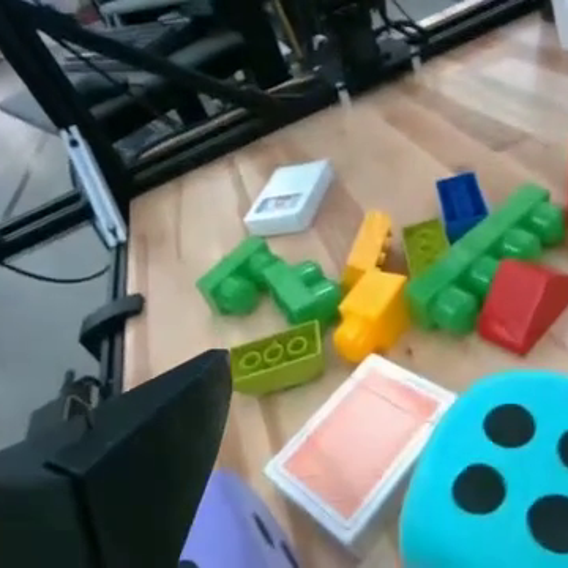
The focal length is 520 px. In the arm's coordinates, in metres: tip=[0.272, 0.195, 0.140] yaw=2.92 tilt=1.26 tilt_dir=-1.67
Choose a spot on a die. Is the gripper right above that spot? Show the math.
Die: pixel (508, 507)
Spot straight below the gripper: (476, 529)
Gap right in the picture ≈ 0.011 m
Gap up in the picture ≈ 0.005 m
Picture right, in the arm's axes = (cos(yaw), sin(yaw)) = (cos(2.92), sin(2.92)) = (-0.976, 0.220)
Picture up, in the arm's axes = (-sin(yaw), cos(yaw)) = (-0.220, -0.976)
Move = gap right * picture right + gap up * picture up = 0.011 * (-0.976, 0.220) + 0.005 * (-0.220, -0.976) = (-0.012, -0.002) m
New position = tip + move = (0.272, 0.195) + (-0.012, -0.002) = (0.260, 0.193) m
Distance to move = sqrt((-0.012)^2 + (-0.002)^2) = 0.012 m
Lined up (within 0.02 m)? 0.012 < 0.02, so yes
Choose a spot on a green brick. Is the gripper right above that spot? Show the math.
Green brick: pixel (278, 362)
Spot straight below the gripper: (476, 529)
Gap right in the picture ≈ -0.112 m
Gap up in the picture ≈ 0.147 m
Picture right, in the arm's axes = (cos(yaw), sin(yaw)) = (cos(2.92), sin(2.92)) = (-0.976, 0.220)
Picture up, in the arm's axes = (-sin(yaw), cos(yaw)) = (-0.220, -0.976)
Move = gap right * picture right + gap up * picture up = -0.112 * (-0.976, 0.220) + 0.147 * (-0.220, -0.976) = (0.077, -0.168) m
New position = tip + move = (0.272, 0.195) + (0.077, -0.168) = (0.349, 0.027) m
Distance to move = sqrt(0.077^2 + (-0.168)^2) = 0.185 m
Lined up (within 0.02 m)? 0.185 >= 0.02, so no
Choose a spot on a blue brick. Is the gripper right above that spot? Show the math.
Blue brick: pixel (463, 205)
Spot straight below the gripper: (476, 529)
Gap right in the picture ≈ 0.024 m, ignoring height (the point only appears left of the landing spot because of the viewpoint)
Gap up in the picture ≈ 0.261 m
Picture right, in the arm's axes = (cos(yaw), sin(yaw)) = (cos(2.92), sin(2.92)) = (-0.976, 0.220)
Picture up, in the arm's axes = (-sin(yaw), cos(yaw)) = (-0.220, -0.976)
Move = gap right * picture right + gap up * picture up = 0.024 * (-0.976, 0.220) + 0.261 * (-0.220, -0.976) = (-0.081, -0.249) m
New position = tip + move = (0.272, 0.195) + (-0.081, -0.249) = (0.191, -0.054) m
Distance to move = sqrt((-0.081)^2 + (-0.249)^2) = 0.262 m
Lined up (within 0.02 m)? 0.262 >= 0.02, so no
